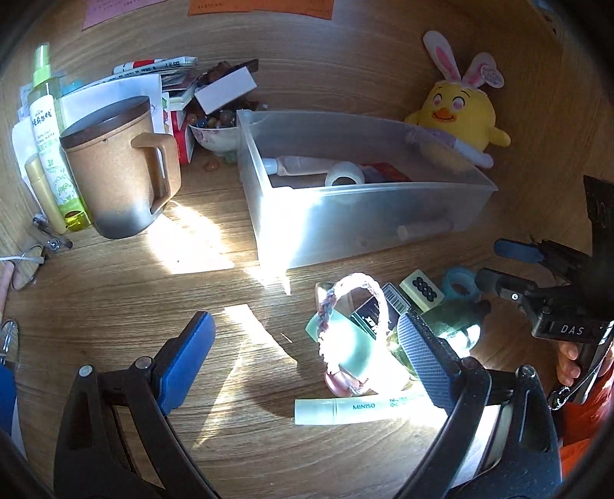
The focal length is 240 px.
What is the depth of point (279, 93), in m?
0.310
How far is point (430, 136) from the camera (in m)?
0.271
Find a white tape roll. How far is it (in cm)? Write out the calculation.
Location: (344, 169)
Edges: (327, 174), (362, 172)
Apparent size = √((362 − 327)² + (174 − 172)²) = 35 px
Real size ≈ 3.4 cm
Distance from the camera = focal length × real size ÷ apparent size = 240 × 3.4 ÷ 35 = 23.3 cm
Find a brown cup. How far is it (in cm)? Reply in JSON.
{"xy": [133, 170], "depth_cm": 14.1}
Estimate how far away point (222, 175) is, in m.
0.258
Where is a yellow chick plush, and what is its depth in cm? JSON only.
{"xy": [455, 108], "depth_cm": 27.9}
